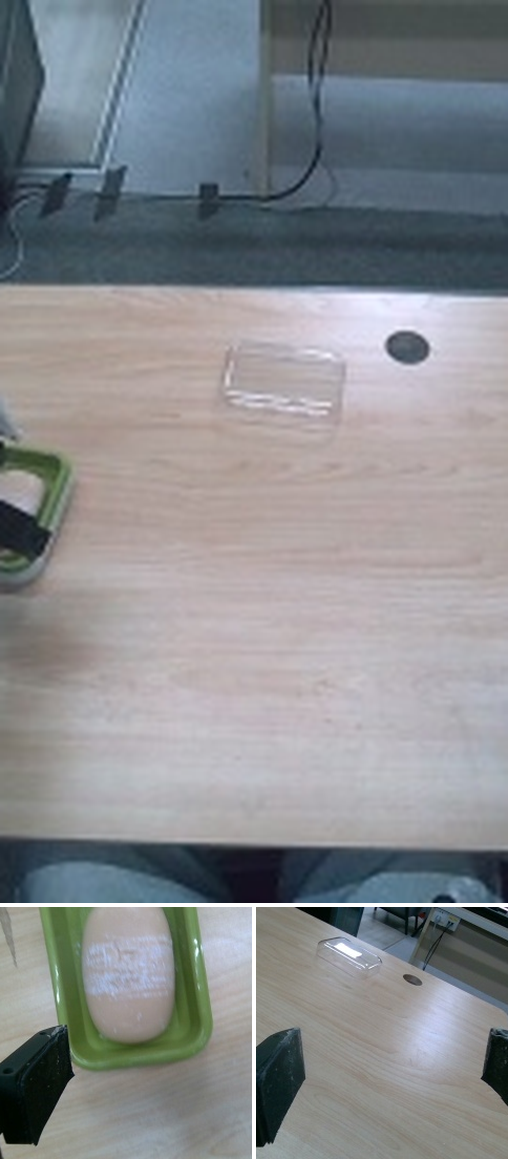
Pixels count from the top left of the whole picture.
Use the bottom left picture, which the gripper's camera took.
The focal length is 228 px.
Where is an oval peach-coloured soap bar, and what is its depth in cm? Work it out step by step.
Location: (127, 975)
Edge pixels: (82, 975), (173, 975)
Apparent size = 173 - 82 = 91 px
Real size ≈ 5.7 cm
Depth = focal length * real size / apparent size = 228 * 5.7 / 91 = 14.3 cm
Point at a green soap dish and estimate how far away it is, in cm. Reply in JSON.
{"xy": [193, 1019], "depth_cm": 14.4}
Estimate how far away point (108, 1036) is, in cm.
14.6
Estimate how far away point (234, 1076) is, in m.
0.167
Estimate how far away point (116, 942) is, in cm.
13.5
